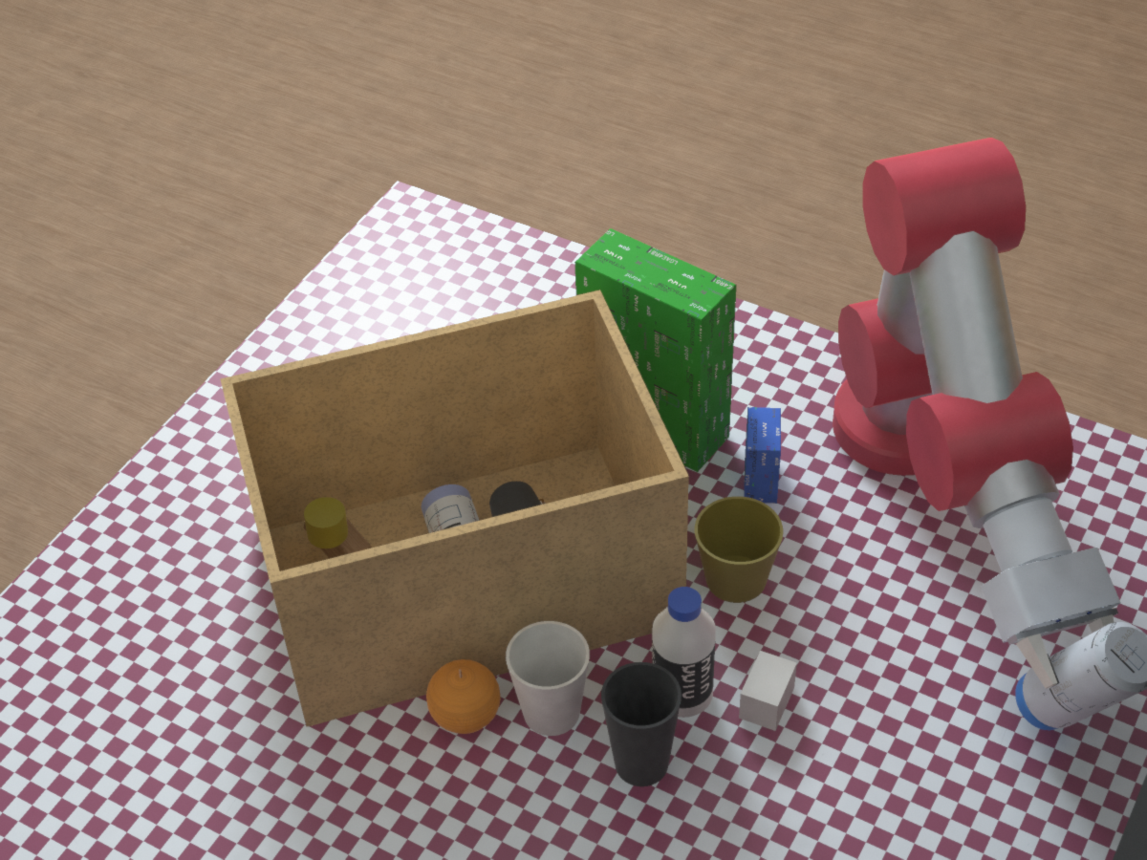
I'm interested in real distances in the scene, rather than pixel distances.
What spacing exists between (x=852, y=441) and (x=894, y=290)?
20.8 centimetres

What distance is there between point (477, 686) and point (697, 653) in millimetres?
205

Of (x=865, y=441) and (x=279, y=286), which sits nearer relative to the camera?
(x=865, y=441)

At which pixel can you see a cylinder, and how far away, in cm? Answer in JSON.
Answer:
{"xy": [326, 523], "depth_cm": 173.7}

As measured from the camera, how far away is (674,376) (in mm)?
1823

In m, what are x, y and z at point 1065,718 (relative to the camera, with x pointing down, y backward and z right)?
(0.257, -1.603, 0.439)

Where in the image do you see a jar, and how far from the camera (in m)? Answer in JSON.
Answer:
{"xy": [1087, 677], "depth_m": 1.542}

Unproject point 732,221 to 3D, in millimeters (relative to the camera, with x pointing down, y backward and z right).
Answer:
(-421, -3619, 321)

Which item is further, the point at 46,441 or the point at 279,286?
the point at 279,286

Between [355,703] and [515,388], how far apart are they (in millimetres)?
359

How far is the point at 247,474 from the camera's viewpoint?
162.6cm

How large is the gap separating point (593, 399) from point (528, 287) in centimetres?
28.3

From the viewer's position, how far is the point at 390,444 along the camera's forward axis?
1830 mm

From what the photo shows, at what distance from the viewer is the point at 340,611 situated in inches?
62.77

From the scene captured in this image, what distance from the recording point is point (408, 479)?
1.874 m

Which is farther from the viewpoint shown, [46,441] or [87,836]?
[46,441]

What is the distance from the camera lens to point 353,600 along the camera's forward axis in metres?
1.589

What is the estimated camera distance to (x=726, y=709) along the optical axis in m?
1.699

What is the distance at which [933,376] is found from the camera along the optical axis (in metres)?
1.664
